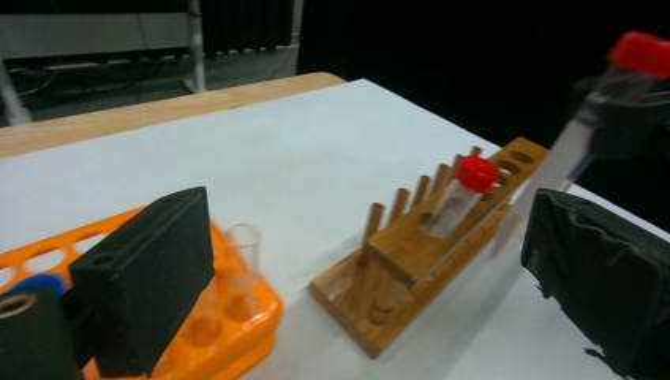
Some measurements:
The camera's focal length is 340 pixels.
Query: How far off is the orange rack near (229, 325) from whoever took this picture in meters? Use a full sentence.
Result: The camera sees the orange rack near (229, 325) at a depth of 0.177 m.
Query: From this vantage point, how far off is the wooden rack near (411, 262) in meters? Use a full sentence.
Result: The distance from the camera to the wooden rack near (411, 262) is 0.184 m.
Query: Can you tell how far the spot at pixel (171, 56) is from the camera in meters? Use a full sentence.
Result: The distance from the camera to the spot at pixel (171, 56) is 2.071 m.
